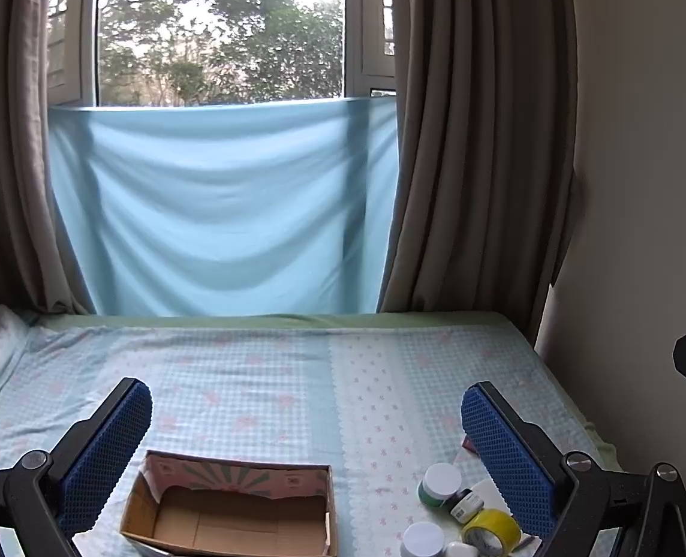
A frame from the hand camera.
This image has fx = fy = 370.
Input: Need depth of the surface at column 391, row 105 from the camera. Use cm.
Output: 108.7 cm
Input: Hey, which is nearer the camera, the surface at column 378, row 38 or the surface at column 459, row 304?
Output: the surface at column 378, row 38
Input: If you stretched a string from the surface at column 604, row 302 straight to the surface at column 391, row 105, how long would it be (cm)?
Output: 88.6 cm
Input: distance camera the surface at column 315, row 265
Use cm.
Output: 129.3 cm
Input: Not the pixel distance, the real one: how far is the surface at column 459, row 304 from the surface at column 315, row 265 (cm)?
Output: 51.4 cm
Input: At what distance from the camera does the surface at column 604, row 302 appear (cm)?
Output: 87.5 cm
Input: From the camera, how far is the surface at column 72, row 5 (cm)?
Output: 74.0 cm
